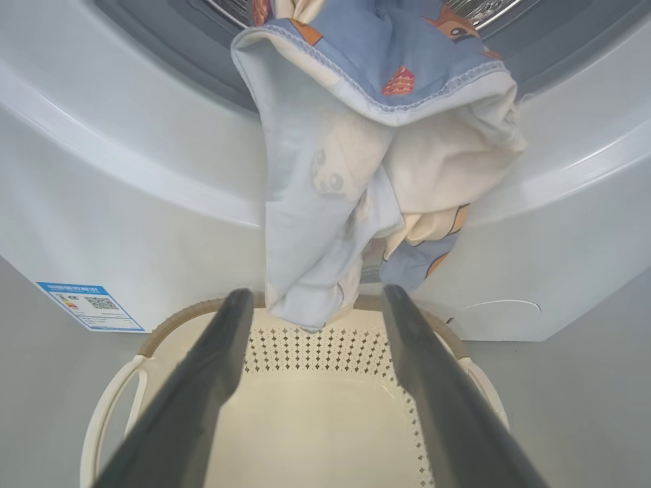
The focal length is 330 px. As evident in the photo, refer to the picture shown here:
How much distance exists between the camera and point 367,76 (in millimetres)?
162

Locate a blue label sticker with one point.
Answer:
[89,306]

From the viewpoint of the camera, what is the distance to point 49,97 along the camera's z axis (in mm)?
204

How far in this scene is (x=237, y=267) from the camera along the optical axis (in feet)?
1.069

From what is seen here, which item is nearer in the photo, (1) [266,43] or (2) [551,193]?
(1) [266,43]

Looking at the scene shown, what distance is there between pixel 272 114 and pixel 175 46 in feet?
0.248

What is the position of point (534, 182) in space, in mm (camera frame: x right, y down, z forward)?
(149, -44, 234)

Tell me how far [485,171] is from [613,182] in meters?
0.103

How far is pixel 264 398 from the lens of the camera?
401 mm

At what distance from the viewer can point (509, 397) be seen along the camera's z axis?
0.410 meters

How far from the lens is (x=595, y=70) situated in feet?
0.593

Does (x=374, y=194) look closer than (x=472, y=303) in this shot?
Yes

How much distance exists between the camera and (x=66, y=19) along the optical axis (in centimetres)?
17.0

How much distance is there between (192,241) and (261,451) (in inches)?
9.76

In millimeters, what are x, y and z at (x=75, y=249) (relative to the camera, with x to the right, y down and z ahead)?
(-236, 6, 310)

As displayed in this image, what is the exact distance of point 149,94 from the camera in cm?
20.7

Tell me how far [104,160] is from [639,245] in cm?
43.5
